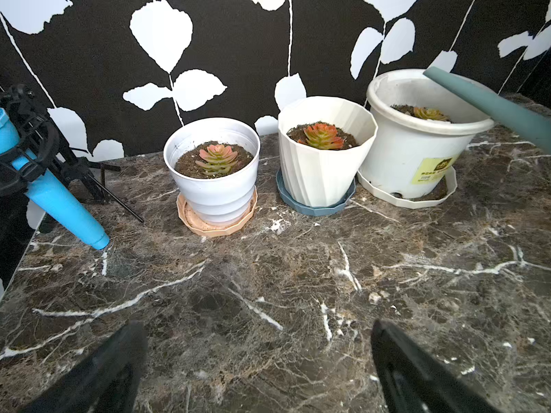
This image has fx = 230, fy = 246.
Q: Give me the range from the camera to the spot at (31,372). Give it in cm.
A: Approx. 24.4cm
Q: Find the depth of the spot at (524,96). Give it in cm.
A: Approx. 63.8cm
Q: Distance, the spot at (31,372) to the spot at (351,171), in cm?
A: Approx. 44.9cm
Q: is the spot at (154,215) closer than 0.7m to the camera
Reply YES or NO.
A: YES
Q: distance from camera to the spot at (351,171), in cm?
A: Approx. 33.3cm
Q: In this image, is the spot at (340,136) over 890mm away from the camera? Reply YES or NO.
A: NO
